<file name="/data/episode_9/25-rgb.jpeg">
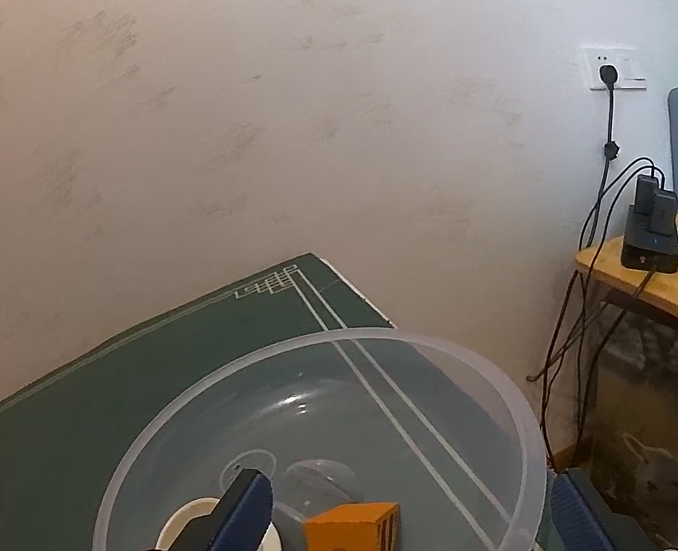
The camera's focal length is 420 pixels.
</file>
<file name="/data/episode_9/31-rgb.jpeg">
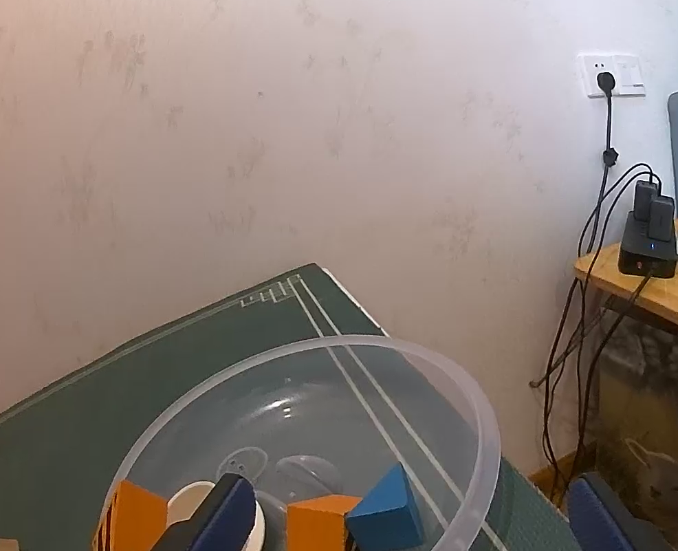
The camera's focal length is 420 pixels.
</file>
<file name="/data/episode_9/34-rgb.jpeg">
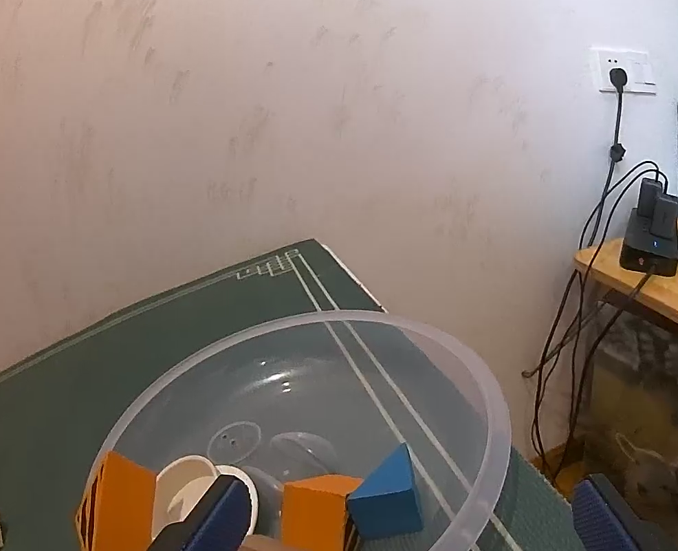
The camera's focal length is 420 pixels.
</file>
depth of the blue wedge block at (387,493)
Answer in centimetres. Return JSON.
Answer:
{"estimate_cm": 14.3}
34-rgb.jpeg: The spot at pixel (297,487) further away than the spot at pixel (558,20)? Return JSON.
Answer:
{"estimate": false}
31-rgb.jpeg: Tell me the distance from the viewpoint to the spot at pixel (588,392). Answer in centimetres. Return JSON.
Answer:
{"estimate_cm": 67.1}
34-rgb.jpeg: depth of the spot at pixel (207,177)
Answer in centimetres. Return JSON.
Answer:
{"estimate_cm": 54.5}
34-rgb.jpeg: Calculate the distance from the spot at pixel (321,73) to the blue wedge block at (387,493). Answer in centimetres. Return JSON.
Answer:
{"estimate_cm": 53.1}
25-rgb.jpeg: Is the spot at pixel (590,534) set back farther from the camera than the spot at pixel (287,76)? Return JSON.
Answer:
{"estimate": false}
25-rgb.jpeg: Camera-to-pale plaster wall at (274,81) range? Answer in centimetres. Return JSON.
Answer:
{"estimate_cm": 51.7}
